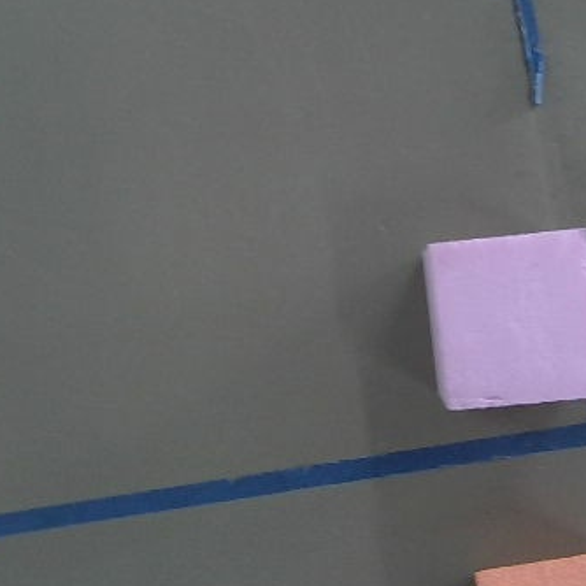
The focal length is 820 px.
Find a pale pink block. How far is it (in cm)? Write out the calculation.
Location: (514, 311)
Edge pixels: (508, 237), (525, 401)
Span in the image = √((525 − 508)² + (401 − 237)²) = 165 px
True span ≈ 6.1 cm
Distance from the camera = focal length × true span / span in the image = 820 × 6.1 / 165 = 30.3 cm
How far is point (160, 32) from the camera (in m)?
0.38
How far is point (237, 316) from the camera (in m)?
0.37
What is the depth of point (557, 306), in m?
0.30
